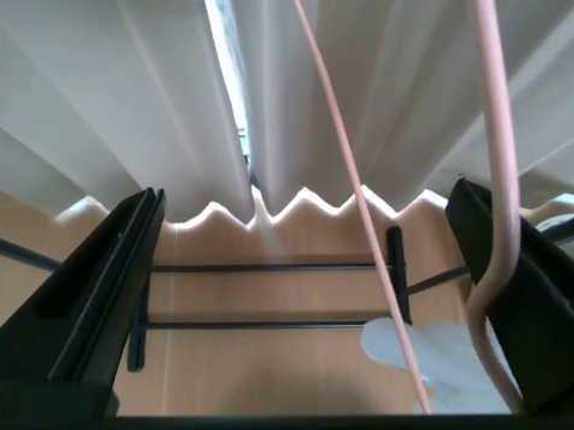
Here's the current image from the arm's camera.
1. What's nearer the camera in this picture, the spot at pixel 61,212 or the spot at pixel 217,63? Format: JSON
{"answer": "spot at pixel 217,63"}
2. what depth is the spot at pixel 268,207 at
Give it in mm. Format: JSON
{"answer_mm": 1099}
3. is the spot at pixel 219,69 more distant from the lens than the spot at pixel 275,153
Format: JSON
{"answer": false}
4. How much distance separates the camera from the spot at pixel 221,355 (mm)? Format: JSON
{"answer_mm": 1059}
5. What distance separates the spot at pixel 163,323 from the camera (mm)? Format: JSON
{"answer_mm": 1078}
6. Please give distance of the spot at pixel 217,63 from the spot at pixel 61,212. Give it in mm. Format: JSON
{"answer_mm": 898}
